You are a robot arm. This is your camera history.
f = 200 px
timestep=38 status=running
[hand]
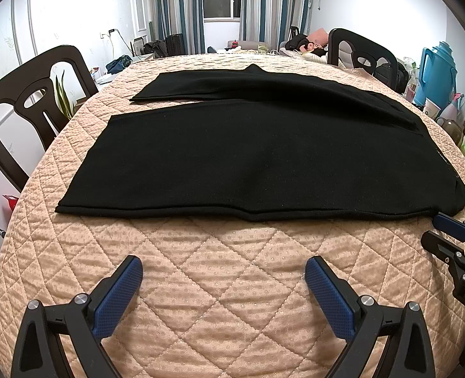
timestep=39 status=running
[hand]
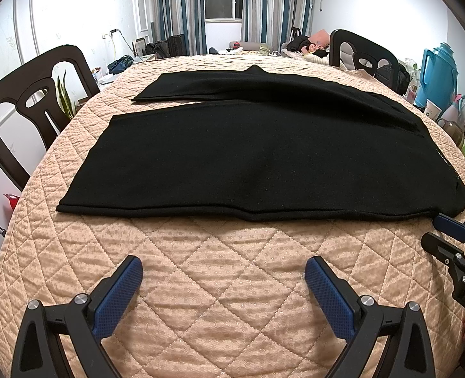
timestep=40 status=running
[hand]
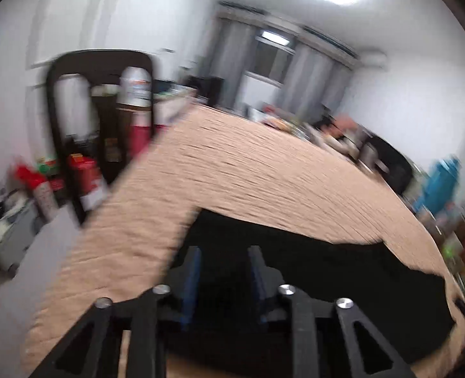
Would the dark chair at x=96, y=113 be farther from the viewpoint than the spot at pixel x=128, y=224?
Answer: yes
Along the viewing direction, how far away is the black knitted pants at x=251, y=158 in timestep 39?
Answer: 0.163 m
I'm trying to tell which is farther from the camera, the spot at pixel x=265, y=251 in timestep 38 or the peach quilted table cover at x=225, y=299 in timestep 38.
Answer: the spot at pixel x=265, y=251 in timestep 38
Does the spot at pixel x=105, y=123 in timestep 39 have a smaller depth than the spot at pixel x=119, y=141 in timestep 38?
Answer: no
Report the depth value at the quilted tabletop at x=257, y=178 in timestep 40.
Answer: 0.339 m
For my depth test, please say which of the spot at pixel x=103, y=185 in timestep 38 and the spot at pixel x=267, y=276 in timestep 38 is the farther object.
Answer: the spot at pixel x=103, y=185 in timestep 38
